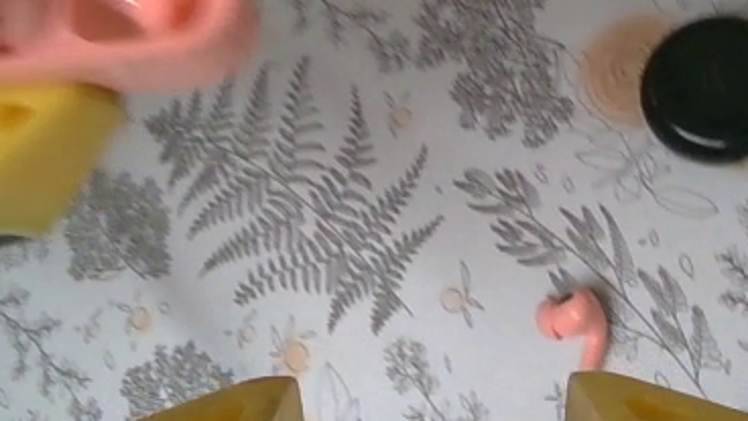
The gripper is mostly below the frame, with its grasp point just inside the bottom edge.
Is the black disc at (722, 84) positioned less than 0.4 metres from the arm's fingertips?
Yes.
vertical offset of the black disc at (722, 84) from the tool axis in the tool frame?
Down 0.026 metres.
